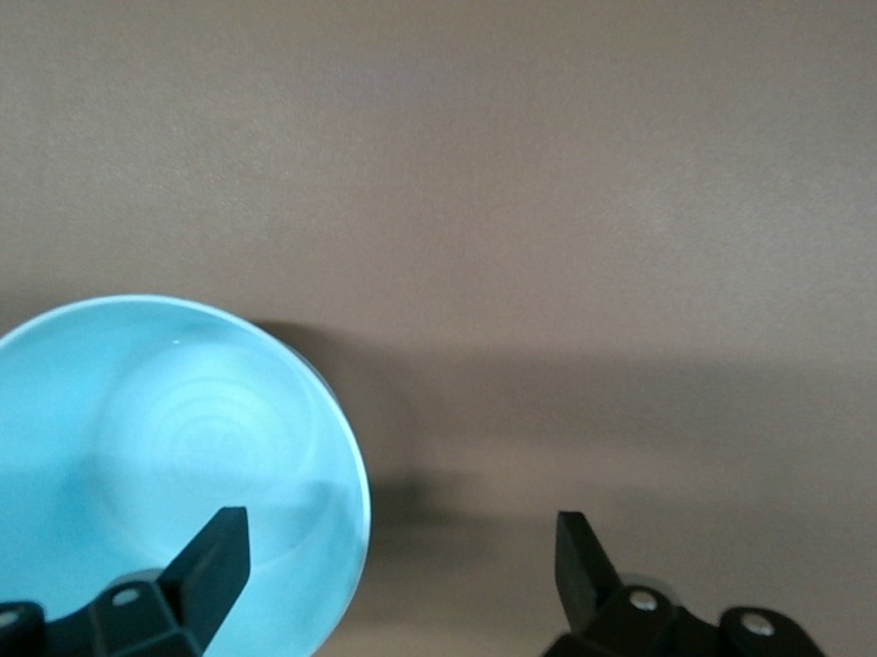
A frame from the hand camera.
Is the gripper currently to the right of the light blue bowl at (154, 411), so that it must move left? Answer: Yep
